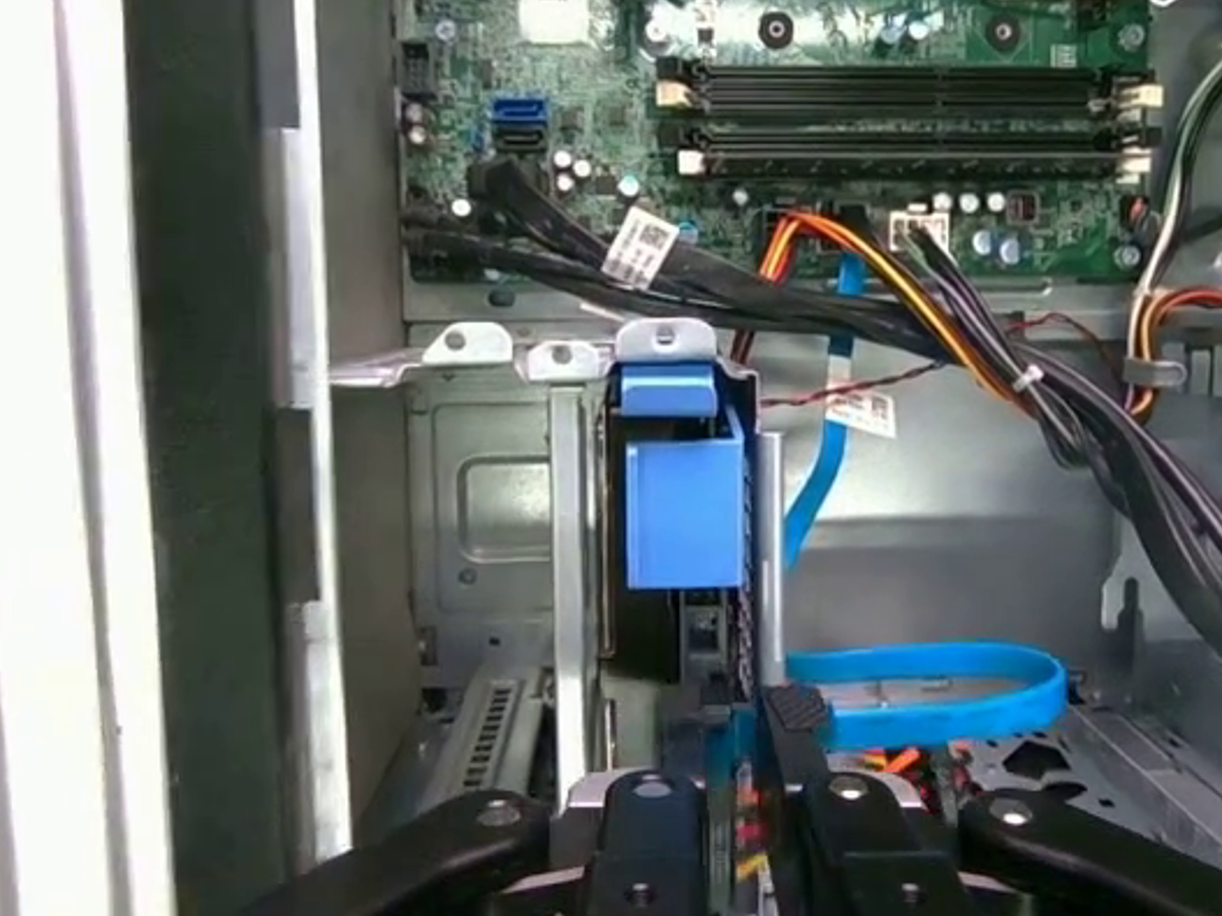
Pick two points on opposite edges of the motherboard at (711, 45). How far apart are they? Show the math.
True size ≈ 24.4 cm
Edge pixels: (399, 45), (1148, 45)
Size in pixels = 1148 − 399 = 749 px
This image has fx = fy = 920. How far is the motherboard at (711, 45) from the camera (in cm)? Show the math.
Distance = focal length × true size / size in pixels = 920 × 24.4 / 749 = 30.0 cm
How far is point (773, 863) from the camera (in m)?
0.125
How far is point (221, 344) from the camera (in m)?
0.141
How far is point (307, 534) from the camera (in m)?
0.150
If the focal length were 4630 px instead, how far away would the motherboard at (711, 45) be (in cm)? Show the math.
Distance = focal length × true size / size in pixels = 4630 × 24.4 / 749 = 150.8 cm
